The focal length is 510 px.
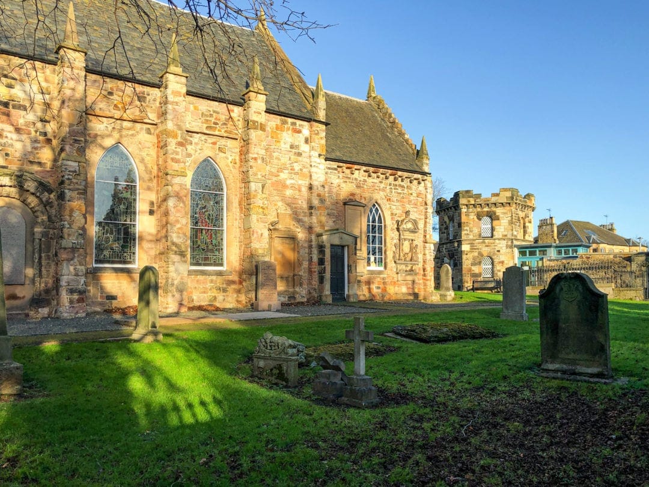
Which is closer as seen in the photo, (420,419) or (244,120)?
(420,419)

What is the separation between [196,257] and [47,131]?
657 centimetres

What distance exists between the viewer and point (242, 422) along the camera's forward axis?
258 inches

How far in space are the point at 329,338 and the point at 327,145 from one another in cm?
1431

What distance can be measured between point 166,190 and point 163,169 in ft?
2.79

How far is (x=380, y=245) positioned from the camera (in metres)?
26.7

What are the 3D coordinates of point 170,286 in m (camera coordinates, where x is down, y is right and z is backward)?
(1.48, -5.30, -17.64)

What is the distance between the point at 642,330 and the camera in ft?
45.3

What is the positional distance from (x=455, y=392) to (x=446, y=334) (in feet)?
15.8

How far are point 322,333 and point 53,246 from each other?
30.1 feet

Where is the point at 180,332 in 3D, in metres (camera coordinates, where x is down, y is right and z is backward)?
(2.16, -3.49, -12.39)

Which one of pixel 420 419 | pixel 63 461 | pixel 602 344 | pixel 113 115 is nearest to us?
pixel 63 461

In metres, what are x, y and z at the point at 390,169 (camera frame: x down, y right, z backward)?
(-3.85, 3.41, -26.48)

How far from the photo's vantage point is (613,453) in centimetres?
541

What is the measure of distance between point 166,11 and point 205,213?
9832 millimetres

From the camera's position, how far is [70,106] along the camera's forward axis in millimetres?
15875

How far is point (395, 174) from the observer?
87.8 feet

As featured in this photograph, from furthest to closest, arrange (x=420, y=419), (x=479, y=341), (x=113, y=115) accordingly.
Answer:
1. (x=113, y=115)
2. (x=479, y=341)
3. (x=420, y=419)

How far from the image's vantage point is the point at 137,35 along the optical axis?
20.4m

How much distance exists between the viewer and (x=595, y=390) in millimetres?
7711

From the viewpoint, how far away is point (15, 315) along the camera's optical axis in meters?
15.4

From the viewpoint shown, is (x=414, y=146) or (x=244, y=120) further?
(x=414, y=146)
